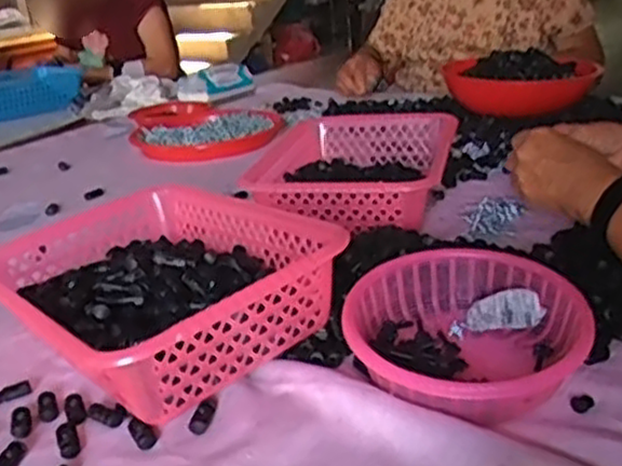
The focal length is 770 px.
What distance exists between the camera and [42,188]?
105.1cm

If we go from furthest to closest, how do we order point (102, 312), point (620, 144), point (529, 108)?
point (529, 108)
point (620, 144)
point (102, 312)

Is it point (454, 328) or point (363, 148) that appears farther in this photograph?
point (363, 148)

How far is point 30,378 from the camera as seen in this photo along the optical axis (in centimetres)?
59.0

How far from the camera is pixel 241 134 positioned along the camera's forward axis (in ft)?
3.714

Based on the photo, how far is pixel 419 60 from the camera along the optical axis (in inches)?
58.04

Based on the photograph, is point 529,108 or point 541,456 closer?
point 541,456

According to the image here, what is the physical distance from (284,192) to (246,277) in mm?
185

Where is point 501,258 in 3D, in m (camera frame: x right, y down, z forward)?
(0.147, 0.020, 0.590)

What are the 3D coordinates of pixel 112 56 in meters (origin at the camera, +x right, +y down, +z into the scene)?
(-0.465, -0.415, 1.798)

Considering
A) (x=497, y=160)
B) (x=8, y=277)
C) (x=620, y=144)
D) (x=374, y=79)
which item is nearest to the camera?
(x=8, y=277)

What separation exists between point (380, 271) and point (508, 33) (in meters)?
0.908

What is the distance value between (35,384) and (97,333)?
3.21 inches

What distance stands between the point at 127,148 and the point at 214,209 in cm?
53.2

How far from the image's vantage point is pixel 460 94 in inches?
44.17

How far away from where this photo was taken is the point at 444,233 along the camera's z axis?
80.4 cm

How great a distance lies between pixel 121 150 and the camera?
3.855 ft

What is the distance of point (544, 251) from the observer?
26.61 inches

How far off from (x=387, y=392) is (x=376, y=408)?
1.4 cm

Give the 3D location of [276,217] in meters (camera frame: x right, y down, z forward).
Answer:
(-0.028, -0.013, 0.622)

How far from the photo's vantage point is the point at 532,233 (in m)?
0.769

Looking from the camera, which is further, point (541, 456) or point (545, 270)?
point (545, 270)

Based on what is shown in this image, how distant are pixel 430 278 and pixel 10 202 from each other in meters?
0.632
